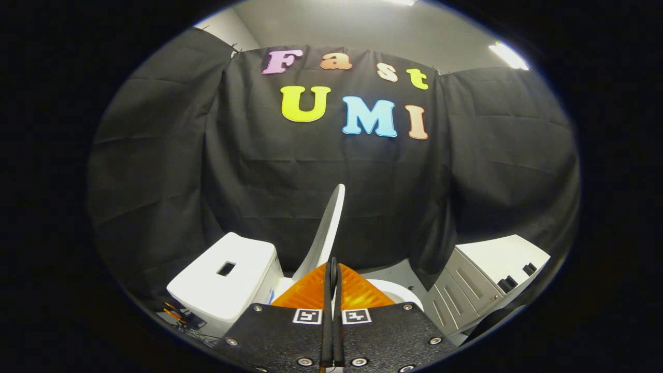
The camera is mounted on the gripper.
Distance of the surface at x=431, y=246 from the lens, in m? 1.232 meters
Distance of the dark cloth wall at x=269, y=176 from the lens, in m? 0.955 meters
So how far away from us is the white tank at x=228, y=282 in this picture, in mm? 261 millimeters
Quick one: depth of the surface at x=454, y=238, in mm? 1048 millimeters
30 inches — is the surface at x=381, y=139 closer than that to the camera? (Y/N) N
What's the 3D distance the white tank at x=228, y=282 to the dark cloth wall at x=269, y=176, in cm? 78.9 centimeters
